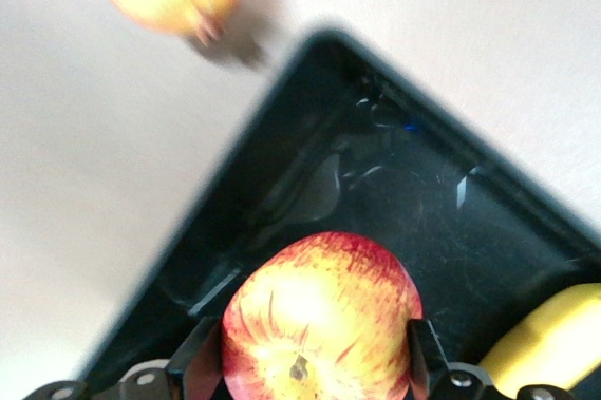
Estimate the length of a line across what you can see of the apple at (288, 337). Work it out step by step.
True size ≈ 6.4 cm
Endpoints: (223, 337), (406, 337)
Size in the image = 406 − 223 = 183 px
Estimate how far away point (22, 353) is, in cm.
36.6
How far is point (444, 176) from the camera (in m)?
0.255
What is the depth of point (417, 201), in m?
0.261
